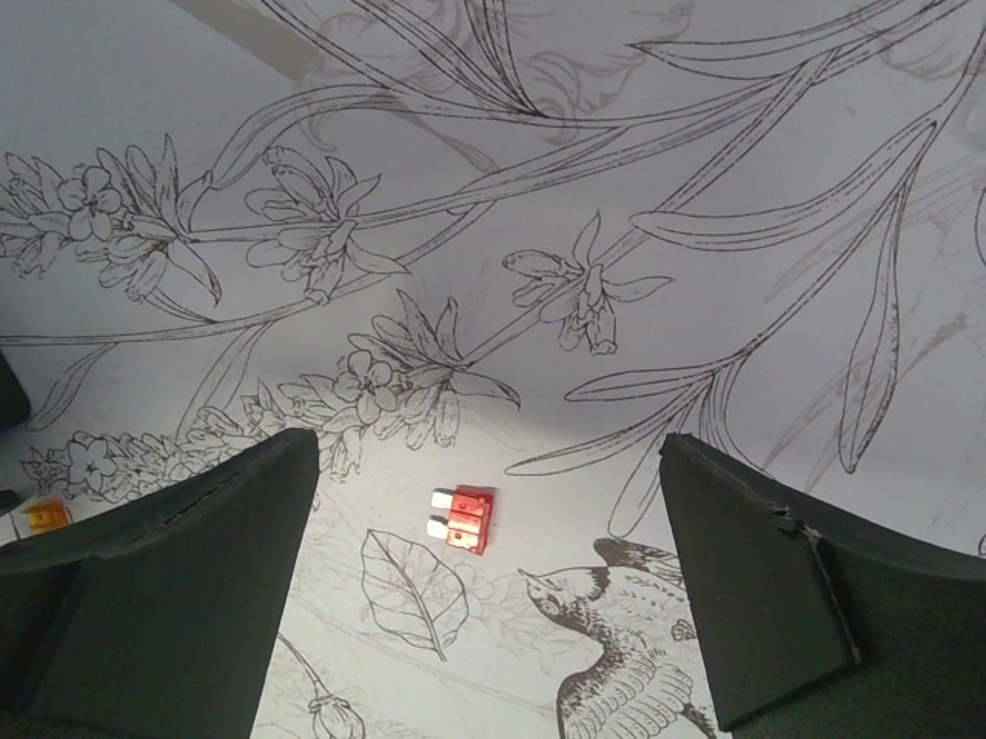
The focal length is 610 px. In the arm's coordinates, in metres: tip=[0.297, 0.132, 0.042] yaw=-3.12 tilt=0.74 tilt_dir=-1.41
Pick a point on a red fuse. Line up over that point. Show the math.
Red fuse: at (467, 504)
Going straight down, the gripper lands at: (492, 416)
Offset right in the image ≈ -0.008 m
Offset up in the image ≈ -0.027 m
Image right, in the arm's axes = (cos(yaw), sin(yaw)) = (cos(-3.12), sin(-3.12)) = (-1.000, -0.022)
Image up, in the arm's axes = (-sin(yaw), cos(yaw)) = (0.022, -1.000)
Move = offset right × image right + offset up × image up = -0.008 × (-1.000, -0.022) + (-0.027) × (0.022, -1.000) = (0.007, 0.027) m
Goal = tip + move = (0.297, 0.132) + (0.007, 0.027) = (0.304, 0.159) m
Distance to move = √(0.007² + 0.027²) = 0.028 m
Lined up before the move (within 0.02 m)? 0.028 ≥ 0.02, so no
